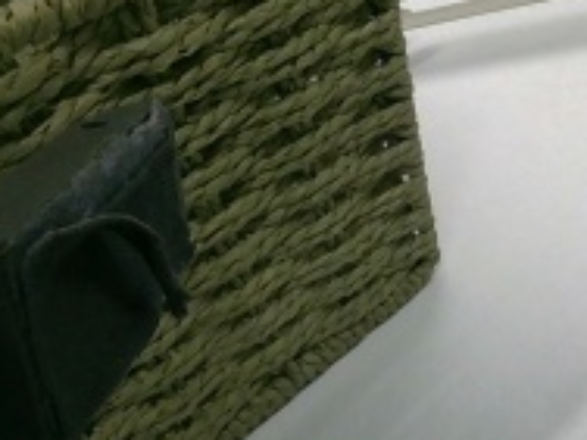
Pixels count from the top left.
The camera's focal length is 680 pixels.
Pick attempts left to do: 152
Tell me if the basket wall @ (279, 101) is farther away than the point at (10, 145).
yes
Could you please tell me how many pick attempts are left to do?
There are 152 pick attempts left to do.
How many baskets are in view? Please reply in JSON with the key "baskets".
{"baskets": 1}
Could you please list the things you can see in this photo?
I can see part of a woven basket, a dark object in front of it, a smooth white surface, and a thin pale strip near the top right.
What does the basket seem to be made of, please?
Twisted, rope-like woven strands
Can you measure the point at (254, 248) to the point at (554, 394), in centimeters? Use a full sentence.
A straight line from the point at (254, 248) to the point at (554, 394) would be 8.4 centimetres long.
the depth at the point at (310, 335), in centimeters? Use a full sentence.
From where the picture was taken, the point at (310, 335) is about 18.1 centimetres away.
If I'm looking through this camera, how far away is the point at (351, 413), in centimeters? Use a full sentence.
The camera sees the point at (351, 413) at a depth of 18.1 centimetres.
